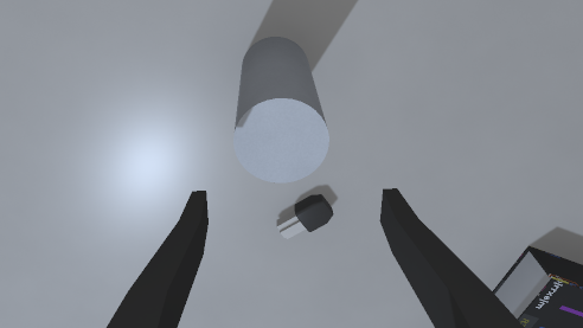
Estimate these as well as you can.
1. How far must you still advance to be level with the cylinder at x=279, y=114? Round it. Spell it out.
Three centimetres.
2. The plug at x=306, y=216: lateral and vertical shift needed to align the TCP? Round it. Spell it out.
Right by two centimetres, down by eight centimetres.
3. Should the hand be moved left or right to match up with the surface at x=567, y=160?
Right.
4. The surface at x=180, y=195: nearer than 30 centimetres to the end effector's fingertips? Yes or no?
Yes.
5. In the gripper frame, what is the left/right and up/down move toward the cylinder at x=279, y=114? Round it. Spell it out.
Left by zero centimetres, up by two centimetres.
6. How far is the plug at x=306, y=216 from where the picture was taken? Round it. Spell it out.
Twenty-nine centimetres.
